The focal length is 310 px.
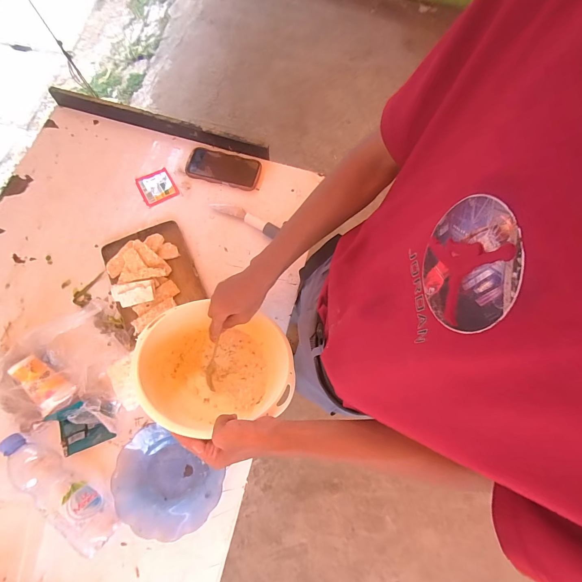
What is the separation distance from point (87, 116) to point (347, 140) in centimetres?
138.0

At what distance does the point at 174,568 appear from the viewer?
52.7 centimetres

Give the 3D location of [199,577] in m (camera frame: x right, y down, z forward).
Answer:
(-0.154, 0.482, 0.524)

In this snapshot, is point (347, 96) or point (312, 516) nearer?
point (312, 516)

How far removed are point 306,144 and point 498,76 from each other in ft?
5.631

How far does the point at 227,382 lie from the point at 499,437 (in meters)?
0.454

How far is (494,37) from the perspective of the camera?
0.678ft

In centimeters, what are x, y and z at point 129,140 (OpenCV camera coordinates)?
(-39.1, -36.7, 75.6)

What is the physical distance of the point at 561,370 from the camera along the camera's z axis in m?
0.153

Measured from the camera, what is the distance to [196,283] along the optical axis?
65.4 cm

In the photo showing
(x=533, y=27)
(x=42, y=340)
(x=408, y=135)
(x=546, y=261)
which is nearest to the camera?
(x=546, y=261)

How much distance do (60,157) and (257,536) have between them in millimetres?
1380

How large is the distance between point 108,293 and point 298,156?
139.5cm

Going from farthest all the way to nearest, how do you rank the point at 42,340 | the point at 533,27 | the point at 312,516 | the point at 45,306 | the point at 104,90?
the point at 104,90
the point at 312,516
the point at 45,306
the point at 42,340
the point at 533,27

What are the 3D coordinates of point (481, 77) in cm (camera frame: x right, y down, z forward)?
(13.5, -15.2, 22.1)

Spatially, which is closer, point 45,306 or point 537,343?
point 537,343

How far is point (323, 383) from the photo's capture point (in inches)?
16.86

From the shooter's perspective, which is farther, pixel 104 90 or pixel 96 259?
pixel 104 90

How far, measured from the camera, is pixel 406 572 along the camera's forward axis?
1199mm

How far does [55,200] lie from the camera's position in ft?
2.338

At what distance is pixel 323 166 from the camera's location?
5.629ft

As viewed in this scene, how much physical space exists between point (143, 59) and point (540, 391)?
249.4cm

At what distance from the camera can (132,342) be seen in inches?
24.40
